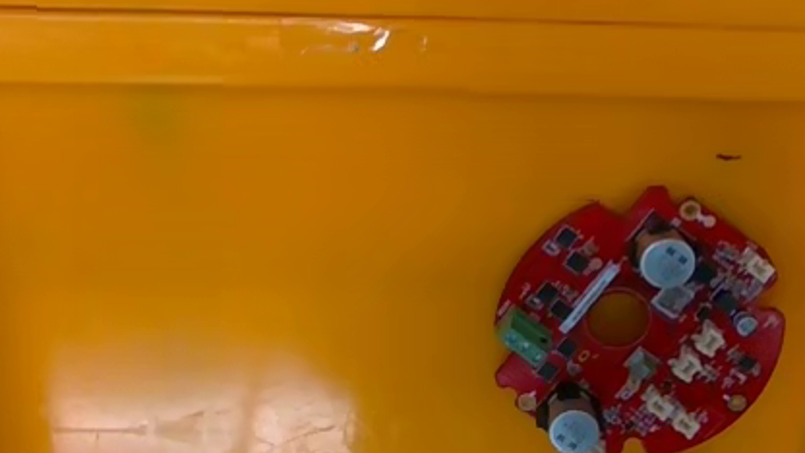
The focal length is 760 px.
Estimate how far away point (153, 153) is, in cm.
23.2
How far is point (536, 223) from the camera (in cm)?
24.4
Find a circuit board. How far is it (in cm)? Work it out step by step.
Position in the image: (701, 345)
Edges: (542, 424), (736, 230)
Size in the image = √((736 − 542)² + (424 − 230)²) = 274 px
True size ≈ 8.8 cm
Depth = focal length × true size ÷ size in the image = 760 × 8.8 ÷ 274 = 24.4 cm
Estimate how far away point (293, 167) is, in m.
0.235
